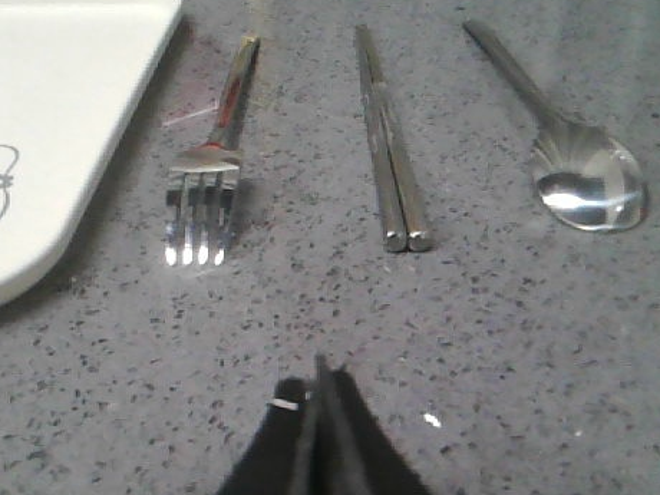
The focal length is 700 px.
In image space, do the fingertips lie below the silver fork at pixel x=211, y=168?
Yes.
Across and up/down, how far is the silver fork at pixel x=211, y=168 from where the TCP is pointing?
You'd go 35 mm to the left and 11 mm up.
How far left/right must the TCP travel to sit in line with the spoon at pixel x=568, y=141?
90 mm to the right, approximately.
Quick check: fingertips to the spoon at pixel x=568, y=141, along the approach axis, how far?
154 mm more.
